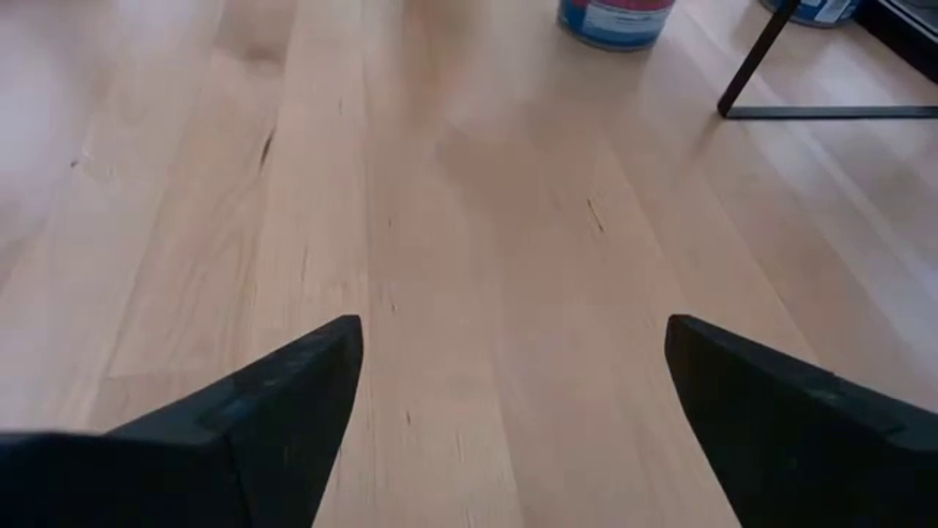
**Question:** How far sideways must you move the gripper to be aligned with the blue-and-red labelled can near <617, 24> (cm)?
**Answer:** Probably 9.6 cm to the right.

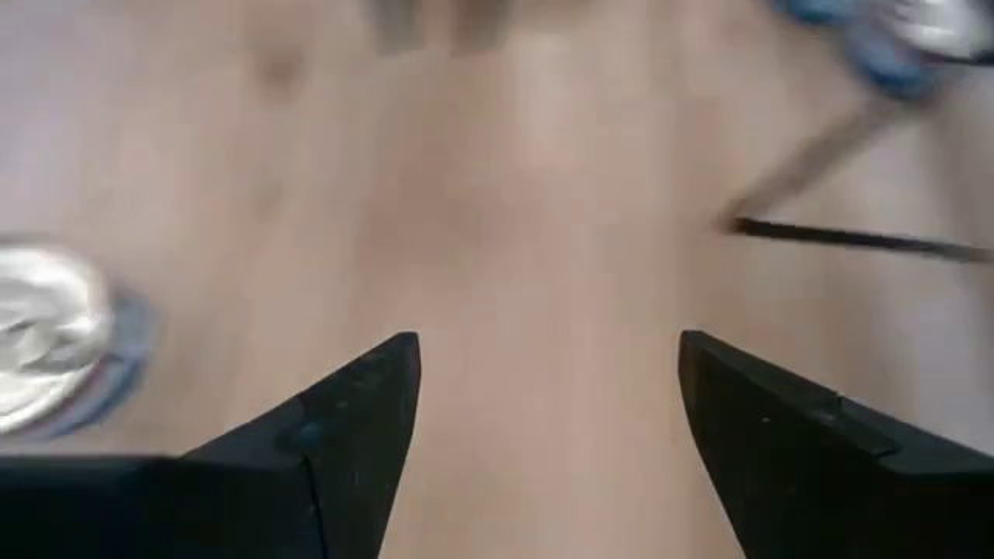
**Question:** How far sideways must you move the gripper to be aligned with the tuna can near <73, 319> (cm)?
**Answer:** Probably 19.0 cm to the left.

